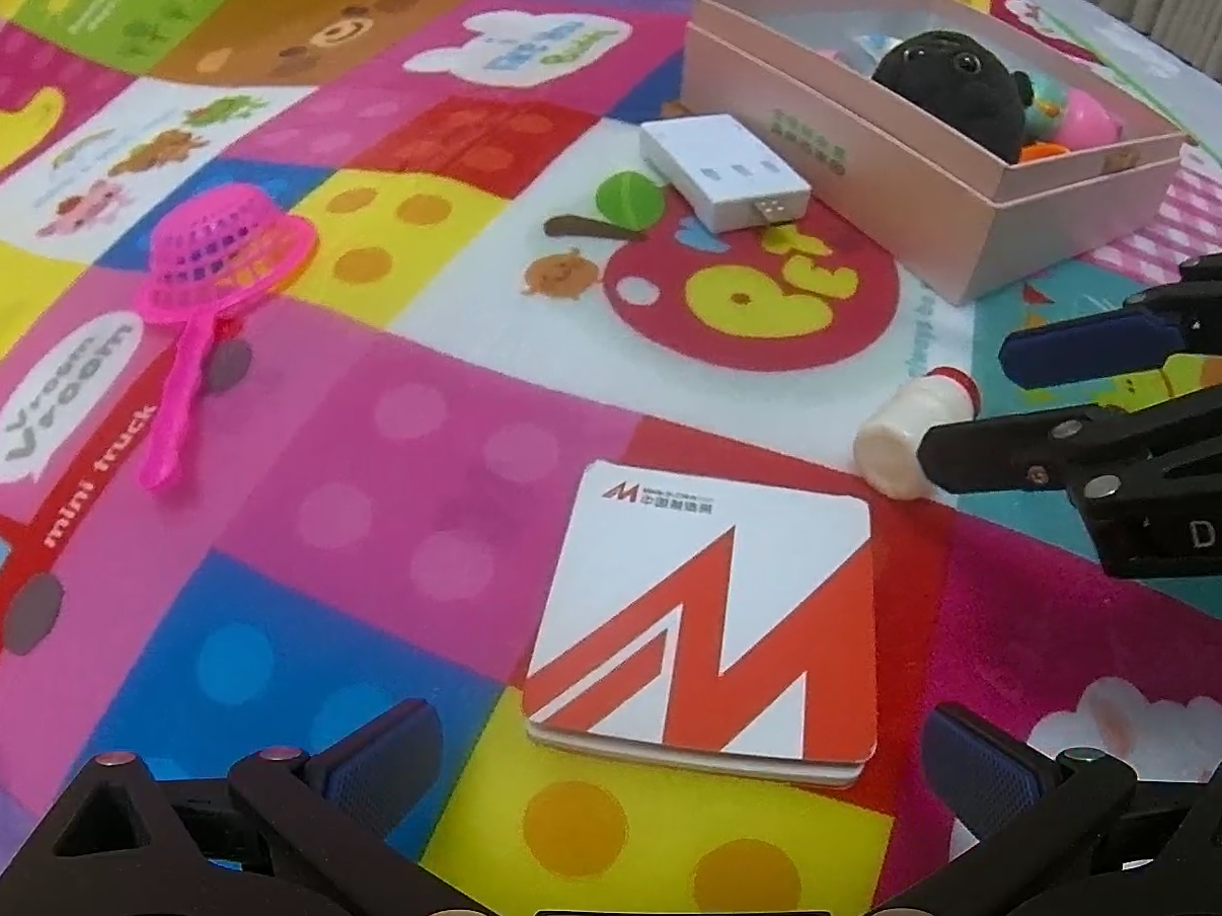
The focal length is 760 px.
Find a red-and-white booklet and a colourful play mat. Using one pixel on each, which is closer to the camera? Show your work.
Red-and-white booklet: pixel (712, 631), depth ≈ 18.2 cm
Colourful play mat: pixel (394, 463), depth ≈ 21.7 cm
Compare the depths: 18.2 < 21.7
Answer: red-and-white booklet
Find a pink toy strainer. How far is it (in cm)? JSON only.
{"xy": [205, 302], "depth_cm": 23.9}
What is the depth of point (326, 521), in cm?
20.3
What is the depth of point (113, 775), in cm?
7.5
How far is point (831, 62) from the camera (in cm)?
27.4
